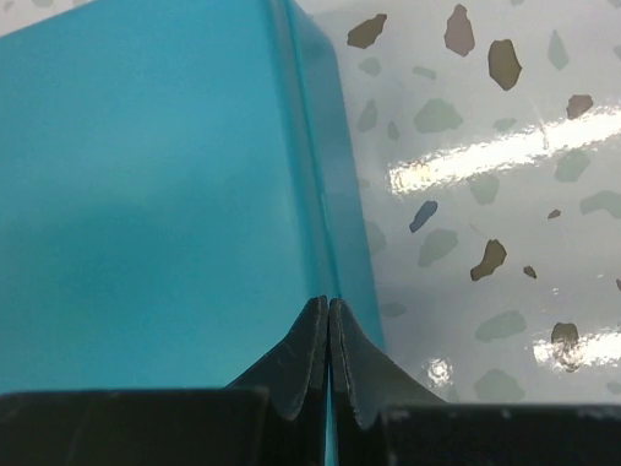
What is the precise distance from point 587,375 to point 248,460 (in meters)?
0.20

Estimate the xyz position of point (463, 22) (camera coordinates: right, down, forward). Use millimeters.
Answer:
(64, -88, 202)

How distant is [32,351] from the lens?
20.0 centimetres

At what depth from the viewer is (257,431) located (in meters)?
0.04

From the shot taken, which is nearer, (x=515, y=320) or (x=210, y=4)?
(x=210, y=4)

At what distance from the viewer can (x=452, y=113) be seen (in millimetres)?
204

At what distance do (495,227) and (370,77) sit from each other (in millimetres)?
85

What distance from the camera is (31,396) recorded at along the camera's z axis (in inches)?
1.36

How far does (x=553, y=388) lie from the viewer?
0.638 ft

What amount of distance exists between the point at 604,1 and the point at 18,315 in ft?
0.87

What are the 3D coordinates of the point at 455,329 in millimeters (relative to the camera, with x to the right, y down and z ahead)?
(64, 42, 207)

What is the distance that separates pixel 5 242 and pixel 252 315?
0.11 meters

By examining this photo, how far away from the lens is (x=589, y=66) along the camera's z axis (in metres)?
0.19

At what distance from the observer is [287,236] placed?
15.7 cm

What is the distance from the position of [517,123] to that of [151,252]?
0.501 feet

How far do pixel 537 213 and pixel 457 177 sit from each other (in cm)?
3.6

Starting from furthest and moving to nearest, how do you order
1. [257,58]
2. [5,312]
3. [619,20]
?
1. [5,312]
2. [619,20]
3. [257,58]

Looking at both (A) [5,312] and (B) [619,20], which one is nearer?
(B) [619,20]

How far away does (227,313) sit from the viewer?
0.544ft

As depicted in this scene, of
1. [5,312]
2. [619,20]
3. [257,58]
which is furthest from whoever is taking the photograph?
[5,312]

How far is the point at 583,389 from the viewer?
0.624ft

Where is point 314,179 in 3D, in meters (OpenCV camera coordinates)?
(0.001, -0.018, 0.161)

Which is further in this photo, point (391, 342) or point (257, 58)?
point (391, 342)
